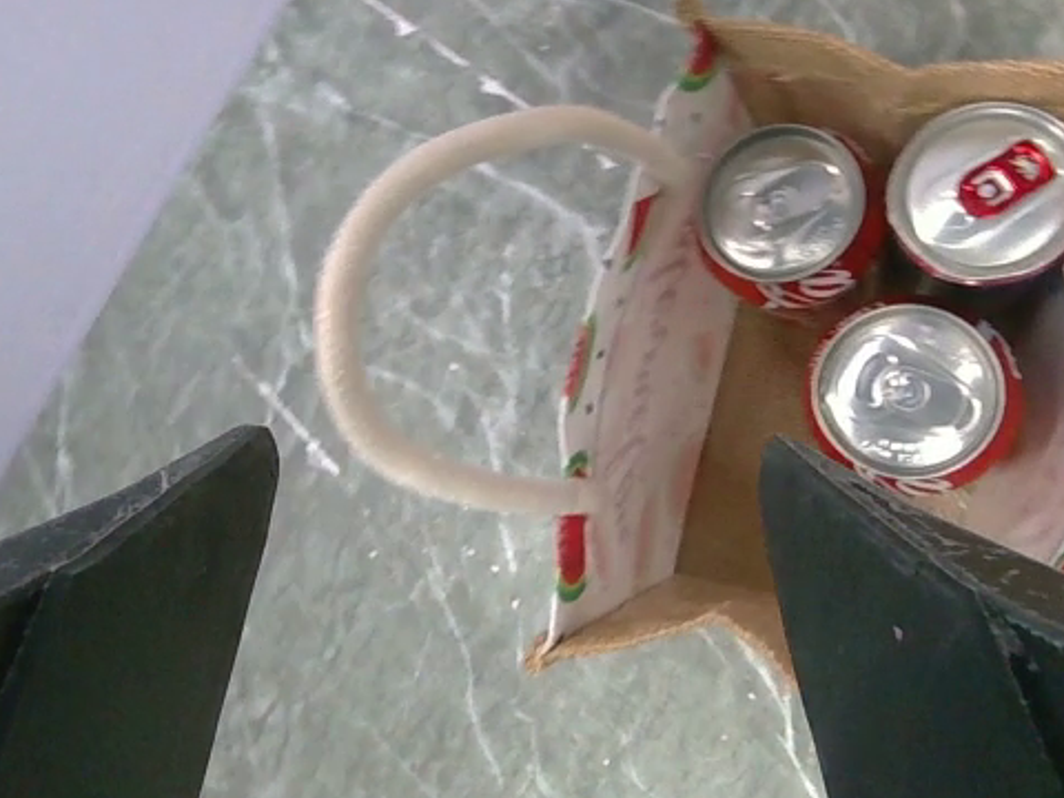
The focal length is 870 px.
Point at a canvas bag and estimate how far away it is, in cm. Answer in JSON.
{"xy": [686, 377], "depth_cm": 37.2}
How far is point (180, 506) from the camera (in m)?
0.106
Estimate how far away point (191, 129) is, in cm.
55.9
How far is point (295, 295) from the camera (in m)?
0.517
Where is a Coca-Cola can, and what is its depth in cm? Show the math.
Location: (991, 191)
Edges: (963, 106), (1019, 286)
Span in the image = √((1019 − 963)² + (286 − 106)²) = 189 px
Physical span ≈ 5.4 cm
Distance = focal length × physical span / span in the image = 870 × 5.4 / 189 = 24.9 cm
